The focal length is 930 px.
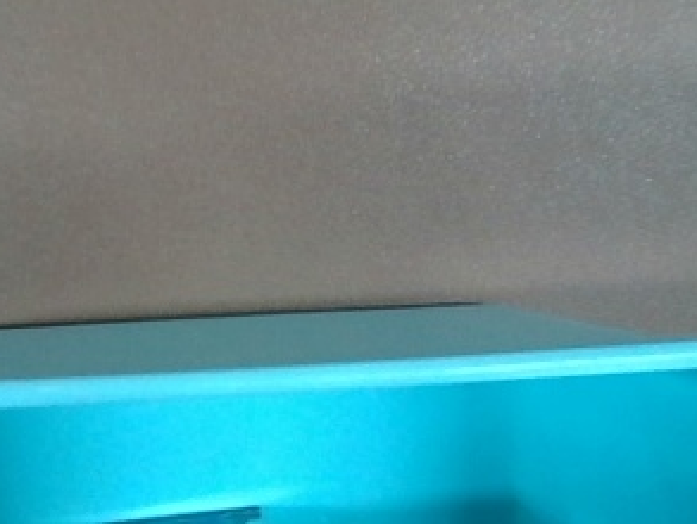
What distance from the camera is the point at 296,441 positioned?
0.181 m

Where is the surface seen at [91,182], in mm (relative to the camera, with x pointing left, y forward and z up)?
(48, 168, 15)

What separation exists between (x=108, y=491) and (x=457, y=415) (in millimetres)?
71

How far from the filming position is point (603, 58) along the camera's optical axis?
0.183 metres

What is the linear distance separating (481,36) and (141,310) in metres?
0.081

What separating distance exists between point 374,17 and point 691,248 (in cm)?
7.7

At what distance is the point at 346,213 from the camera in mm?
178

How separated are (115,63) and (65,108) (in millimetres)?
12

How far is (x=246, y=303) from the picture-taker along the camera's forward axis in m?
0.177

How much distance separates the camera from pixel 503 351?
0.384 ft

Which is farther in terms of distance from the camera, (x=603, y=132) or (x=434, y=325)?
(x=603, y=132)

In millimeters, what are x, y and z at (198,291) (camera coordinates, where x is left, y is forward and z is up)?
(29, 175, -6)

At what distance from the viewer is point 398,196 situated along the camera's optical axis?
0.587ft

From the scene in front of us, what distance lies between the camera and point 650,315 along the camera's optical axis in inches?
7.54

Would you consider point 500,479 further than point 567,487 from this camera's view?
Yes

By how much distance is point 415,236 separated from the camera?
18.1 cm

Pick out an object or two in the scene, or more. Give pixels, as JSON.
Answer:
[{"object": "cyan bin", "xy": [167, 406]}]

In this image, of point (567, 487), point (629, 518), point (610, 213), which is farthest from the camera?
point (610, 213)
